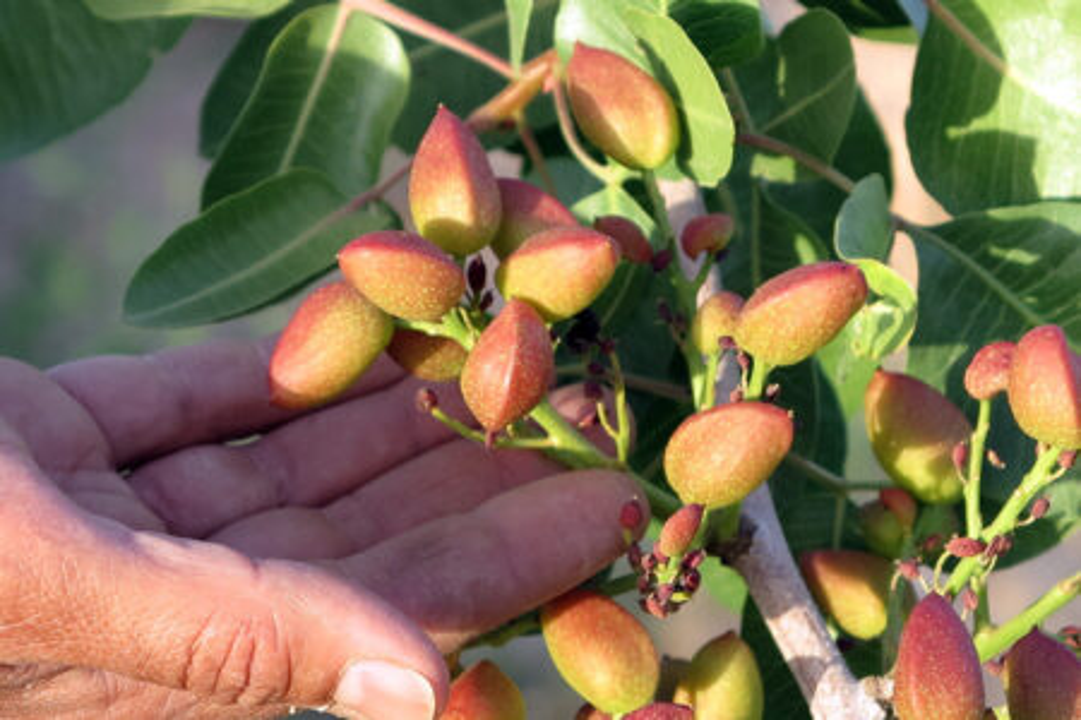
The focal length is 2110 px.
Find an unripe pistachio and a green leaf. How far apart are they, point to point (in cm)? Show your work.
Unripe pistachio: at (452, 188), depth ≈ 30.1 cm
Green leaf: at (248, 250), depth ≈ 34.4 cm
Gap in the image plane ≈ 3.6 cm
Depth gap = 34.4 − 30.1 = 4.3 cm
Total distance = √(gap in the image plane² + depth gap²) = √(3.6² + 4.3²) = 5.6 cm
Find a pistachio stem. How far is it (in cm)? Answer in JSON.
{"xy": [1010, 514], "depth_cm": 28.8}
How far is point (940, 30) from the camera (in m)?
0.33
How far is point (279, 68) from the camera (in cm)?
35.1
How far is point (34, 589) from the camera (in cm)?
27.7
